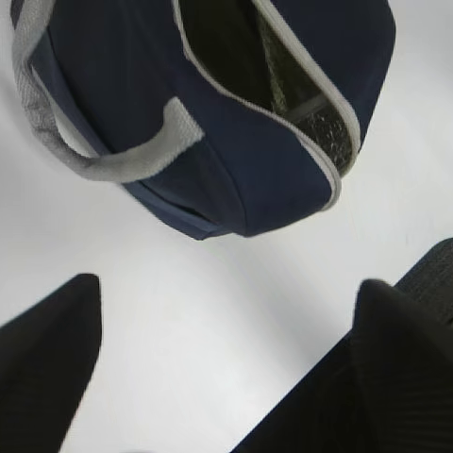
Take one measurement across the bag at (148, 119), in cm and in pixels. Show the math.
Physical size ≈ 20.5 cm
Endpoints: (28, 119), (370, 119)
Size in the image = 370 - 28 = 342 px
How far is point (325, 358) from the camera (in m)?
0.396
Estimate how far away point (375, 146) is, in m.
0.412
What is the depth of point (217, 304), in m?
0.375
